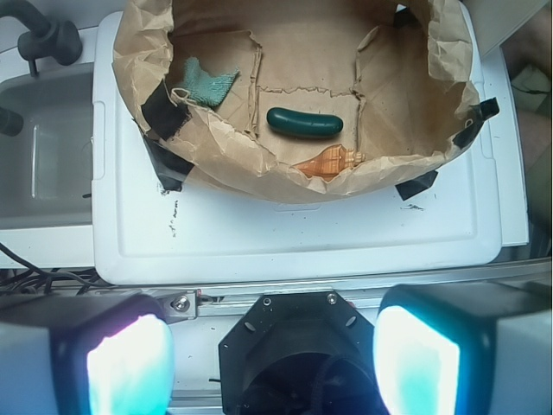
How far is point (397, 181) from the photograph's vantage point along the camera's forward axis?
161 mm

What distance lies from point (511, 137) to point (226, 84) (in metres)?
0.307

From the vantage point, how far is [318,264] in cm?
27.7

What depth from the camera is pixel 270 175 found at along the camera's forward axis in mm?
157

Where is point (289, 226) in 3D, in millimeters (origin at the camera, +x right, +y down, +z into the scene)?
(26, 14, 280)

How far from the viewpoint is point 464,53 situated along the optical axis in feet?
0.592

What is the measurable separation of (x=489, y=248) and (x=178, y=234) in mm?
314

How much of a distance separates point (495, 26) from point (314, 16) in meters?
0.180

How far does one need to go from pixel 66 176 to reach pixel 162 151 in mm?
265

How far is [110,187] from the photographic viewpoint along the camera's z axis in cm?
28.4

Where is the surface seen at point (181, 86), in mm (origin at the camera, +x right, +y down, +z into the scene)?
(-72, -110, 246)

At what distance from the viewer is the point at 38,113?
1.222 ft

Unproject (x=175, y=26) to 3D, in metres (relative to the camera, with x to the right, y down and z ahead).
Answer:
(-0.086, -0.183, 0.272)

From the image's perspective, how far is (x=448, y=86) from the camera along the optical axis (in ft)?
0.618

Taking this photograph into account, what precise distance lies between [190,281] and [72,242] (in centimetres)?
14.7

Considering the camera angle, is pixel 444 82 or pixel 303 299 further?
pixel 303 299

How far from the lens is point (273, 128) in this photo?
11.20 inches

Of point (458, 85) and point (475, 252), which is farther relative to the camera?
point (475, 252)

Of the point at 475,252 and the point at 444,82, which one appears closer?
the point at 444,82

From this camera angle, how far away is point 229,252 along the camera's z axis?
0.280 metres

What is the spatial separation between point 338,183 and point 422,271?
18.7cm
